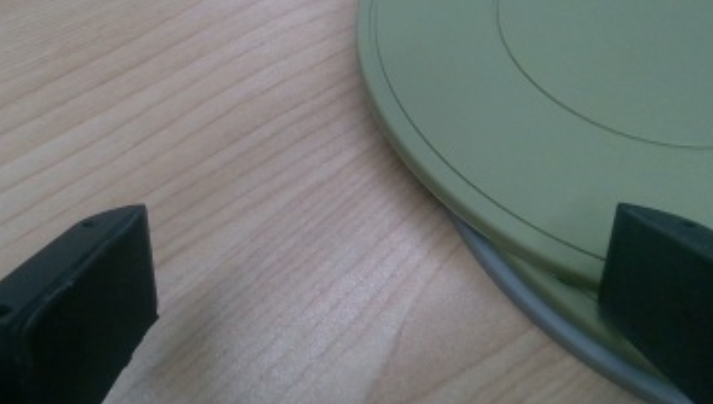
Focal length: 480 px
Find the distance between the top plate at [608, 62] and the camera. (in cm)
Estimated at 11.9 cm.
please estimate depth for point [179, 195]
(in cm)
Estimated at 12.3 cm.
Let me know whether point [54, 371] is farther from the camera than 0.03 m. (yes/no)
yes
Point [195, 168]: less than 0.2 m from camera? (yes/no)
yes
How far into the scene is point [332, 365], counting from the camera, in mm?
The camera is 104 mm from point [332, 365].
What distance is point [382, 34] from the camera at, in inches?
Somewhere near 4.9 in.
